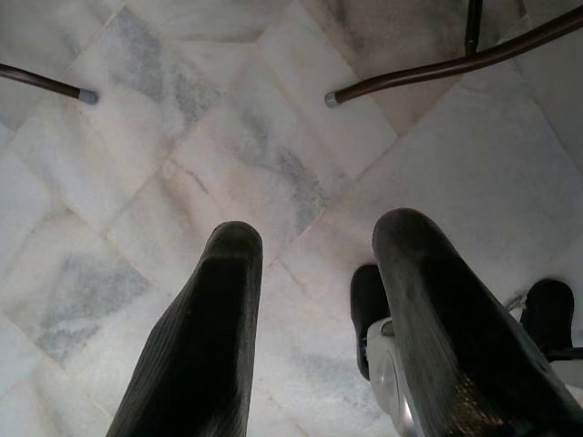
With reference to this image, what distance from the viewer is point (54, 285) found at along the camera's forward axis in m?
0.72

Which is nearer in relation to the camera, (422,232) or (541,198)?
(422,232)

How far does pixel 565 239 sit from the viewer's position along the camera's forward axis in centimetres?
62.3

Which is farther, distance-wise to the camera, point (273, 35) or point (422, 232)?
point (273, 35)

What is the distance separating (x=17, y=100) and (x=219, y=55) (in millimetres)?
407

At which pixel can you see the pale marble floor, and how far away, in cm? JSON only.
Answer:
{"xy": [182, 137], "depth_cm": 69.1}

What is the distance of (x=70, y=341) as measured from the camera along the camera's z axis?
2.346 feet

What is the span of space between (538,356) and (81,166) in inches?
31.22

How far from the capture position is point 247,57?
68.2cm

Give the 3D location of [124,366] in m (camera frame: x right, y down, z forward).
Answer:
(-0.313, 0.273, 0.702)

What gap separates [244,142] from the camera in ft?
2.23

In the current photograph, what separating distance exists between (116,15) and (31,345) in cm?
64.6

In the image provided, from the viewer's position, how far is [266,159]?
676 millimetres

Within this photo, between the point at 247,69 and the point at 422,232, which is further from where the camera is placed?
the point at 247,69

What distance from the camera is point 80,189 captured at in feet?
2.34

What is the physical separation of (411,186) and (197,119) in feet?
1.31

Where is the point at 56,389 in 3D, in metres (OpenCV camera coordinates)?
(-0.447, 0.322, 0.720)

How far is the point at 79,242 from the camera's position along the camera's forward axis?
71.1 cm
